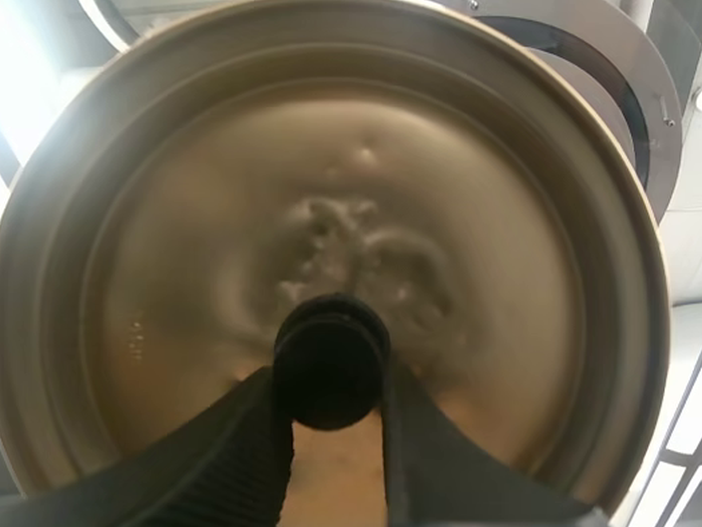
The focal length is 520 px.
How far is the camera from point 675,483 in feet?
5.992

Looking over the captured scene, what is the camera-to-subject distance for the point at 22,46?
4.240 ft

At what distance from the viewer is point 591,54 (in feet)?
3.253

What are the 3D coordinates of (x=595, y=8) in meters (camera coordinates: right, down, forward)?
(0.464, -0.485, 0.941)

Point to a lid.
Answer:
(356,203)

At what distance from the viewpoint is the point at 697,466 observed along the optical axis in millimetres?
1741

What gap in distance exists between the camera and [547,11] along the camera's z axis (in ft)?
3.112

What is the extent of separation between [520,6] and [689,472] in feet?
5.696

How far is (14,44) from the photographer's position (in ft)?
4.160

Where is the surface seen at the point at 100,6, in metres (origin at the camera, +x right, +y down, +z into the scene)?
(-0.654, -0.676, 1.393)

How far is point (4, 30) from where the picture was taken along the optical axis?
1238 millimetres

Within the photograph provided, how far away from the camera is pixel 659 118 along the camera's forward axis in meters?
1.072
